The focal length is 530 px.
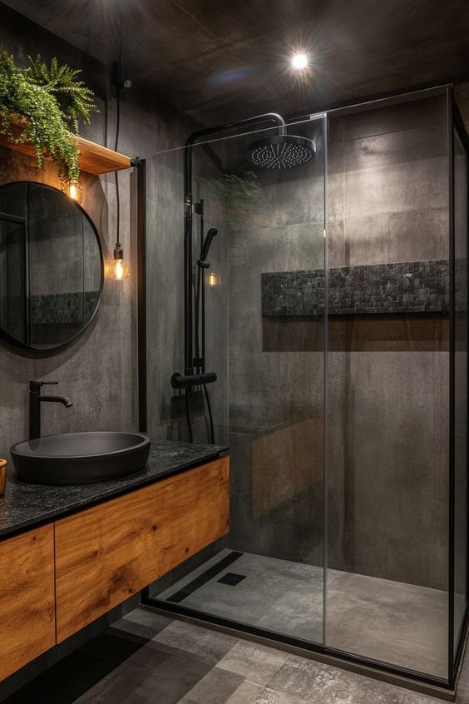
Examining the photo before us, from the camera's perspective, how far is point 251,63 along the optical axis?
2564 millimetres

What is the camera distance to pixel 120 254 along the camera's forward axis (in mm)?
2553

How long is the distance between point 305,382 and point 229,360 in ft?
1.26

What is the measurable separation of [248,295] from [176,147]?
1.09 metres

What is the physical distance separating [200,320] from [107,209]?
697mm

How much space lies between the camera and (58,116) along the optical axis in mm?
1880

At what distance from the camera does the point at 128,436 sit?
2232 mm

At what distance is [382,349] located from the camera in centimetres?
291

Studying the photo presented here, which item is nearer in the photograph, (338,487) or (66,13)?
(66,13)

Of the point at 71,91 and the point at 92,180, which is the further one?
the point at 92,180

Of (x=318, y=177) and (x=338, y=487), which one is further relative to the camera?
(x=338, y=487)

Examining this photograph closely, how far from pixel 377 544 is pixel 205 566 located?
2.97ft

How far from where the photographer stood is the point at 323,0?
2.08m

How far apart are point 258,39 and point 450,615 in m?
2.57

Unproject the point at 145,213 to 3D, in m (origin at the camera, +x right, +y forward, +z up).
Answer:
(-0.45, 2.70, 0.70)

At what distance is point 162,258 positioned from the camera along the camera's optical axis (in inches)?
105

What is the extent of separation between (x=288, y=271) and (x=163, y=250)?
0.69 meters

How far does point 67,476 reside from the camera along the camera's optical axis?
1780 mm

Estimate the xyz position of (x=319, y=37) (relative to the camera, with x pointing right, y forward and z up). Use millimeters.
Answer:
(379, 2357, 1395)

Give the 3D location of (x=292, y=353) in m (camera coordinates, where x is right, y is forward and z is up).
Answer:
(0.26, 2.36, -0.01)

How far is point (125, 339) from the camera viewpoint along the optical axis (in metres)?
2.67
